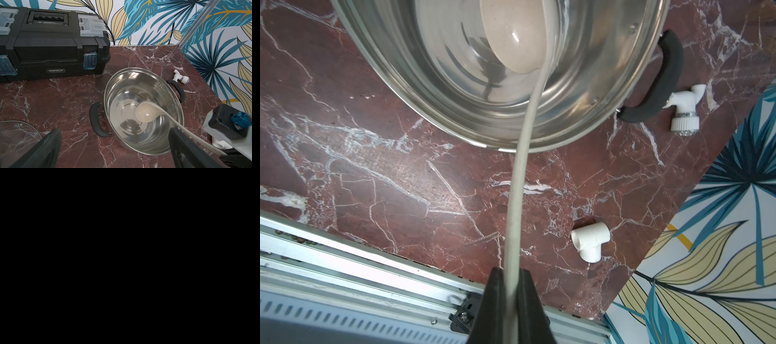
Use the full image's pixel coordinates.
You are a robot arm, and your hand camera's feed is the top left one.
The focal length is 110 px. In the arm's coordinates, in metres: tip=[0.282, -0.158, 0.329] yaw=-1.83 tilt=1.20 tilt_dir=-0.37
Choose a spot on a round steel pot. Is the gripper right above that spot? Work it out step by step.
Round steel pot: at (175, 97)
Spot straight below the gripper: (86, 162)
Gap right in the picture ≈ 0.273 m
Gap up in the picture ≈ 0.163 m
Picture right, in the arm's axes = (cos(yaw), sin(yaw)) = (cos(-1.83), sin(-1.83)) = (-0.256, -0.967)
Picture up, in the arm's axes = (-sin(yaw), cos(yaw)) = (0.967, -0.256)
Move = gap right · picture right + gap up · picture up = 0.273 · (-0.256, -0.967) + 0.163 · (0.967, -0.256) = (0.088, -0.306) m
Target = tip + move = (0.282, -0.158) + (0.088, -0.306) = (0.370, -0.464) m
Distance to move = √(0.088² + (-0.306)²) = 0.318 m
Lined up (within 0.02 m)? 0.318 ≥ 0.02, so no
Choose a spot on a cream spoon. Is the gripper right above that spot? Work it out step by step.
Cream spoon: at (144, 113)
Spot straight below the gripper: (86, 162)
Gap right in the picture ≈ 0.167 m
Gap up in the picture ≈ 0.117 m
Picture right, in the arm's axes = (cos(yaw), sin(yaw)) = (cos(-1.83), sin(-1.83)) = (-0.256, -0.967)
Picture up, in the arm's axes = (-sin(yaw), cos(yaw)) = (0.967, -0.256)
Move = gap right · picture right + gap up · picture up = 0.167 · (-0.256, -0.967) + 0.117 · (0.967, -0.256) = (0.070, -0.191) m
Target = tip + move = (0.282, -0.158) + (0.070, -0.191) = (0.352, -0.349) m
Distance to move = √(0.070² + (-0.191)²) = 0.203 m
Lined up (within 0.02 m)? 0.203 ≥ 0.02, so no
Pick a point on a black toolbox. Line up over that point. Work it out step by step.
Black toolbox: at (32, 45)
Spot straight below the gripper: (86, 162)
Gap right in the picture ≈ -0.201 m
Gap up in the picture ≈ 0.236 m
Picture right, in the arm's axes = (cos(yaw), sin(yaw)) = (cos(-1.83), sin(-1.83)) = (-0.256, -0.967)
Picture up, in the arm's axes = (-sin(yaw), cos(yaw)) = (0.967, -0.256)
Move = gap right · picture right + gap up · picture up = -0.201 · (-0.256, -0.967) + 0.236 · (0.967, -0.256) = (0.280, 0.134) m
Target = tip + move = (0.282, -0.158) + (0.280, 0.134) = (0.562, -0.024) m
Distance to move = √(0.280² + 0.134²) = 0.310 m
Lined up to begin with (within 0.02 m)? 0.310 ≥ 0.02, so no
